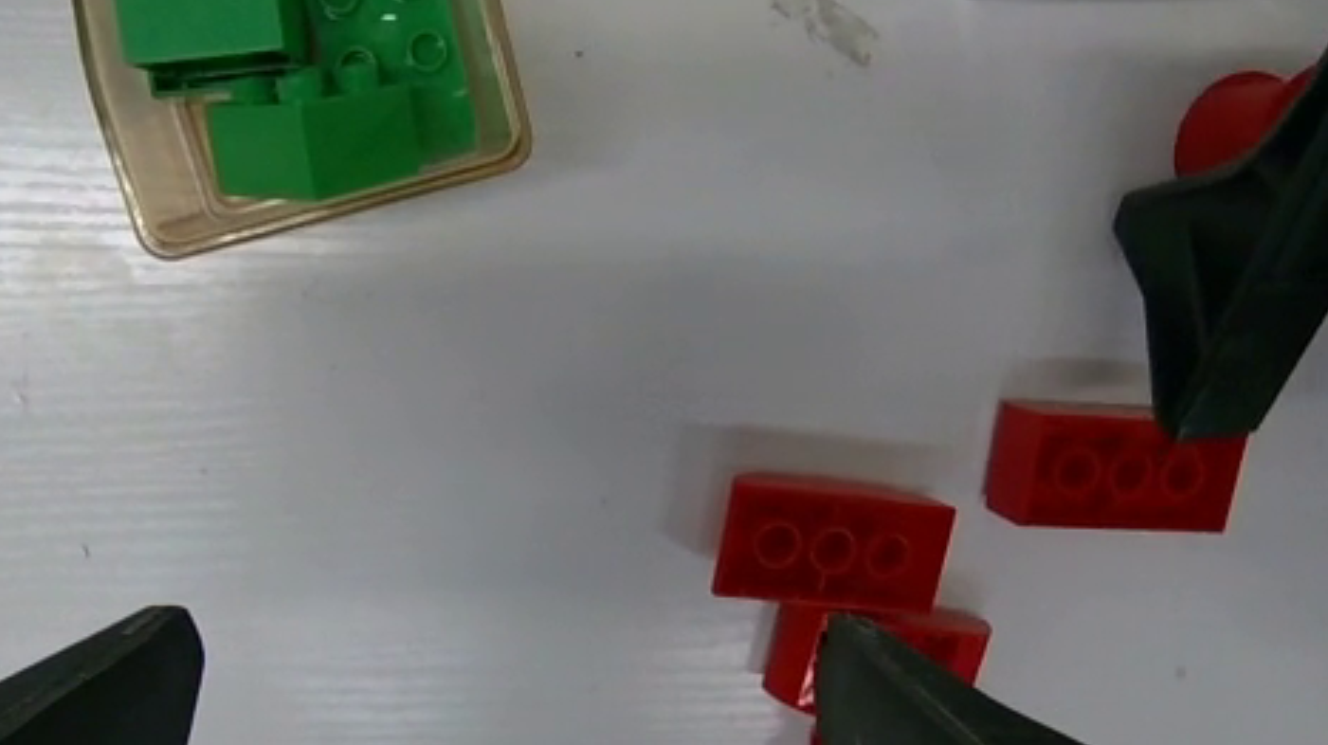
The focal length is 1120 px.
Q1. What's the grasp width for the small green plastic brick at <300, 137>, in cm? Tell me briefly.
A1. The small green plastic brick at <300, 137> is approximately 2.6 cm in width.

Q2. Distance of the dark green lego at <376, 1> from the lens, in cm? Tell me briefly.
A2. The camera is separated from the dark green lego at <376, 1> by 24.8 cm.

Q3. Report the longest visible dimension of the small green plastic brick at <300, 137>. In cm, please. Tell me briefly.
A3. The actual length of the small green plastic brick at <300, 137> is close to 4.3 cm.

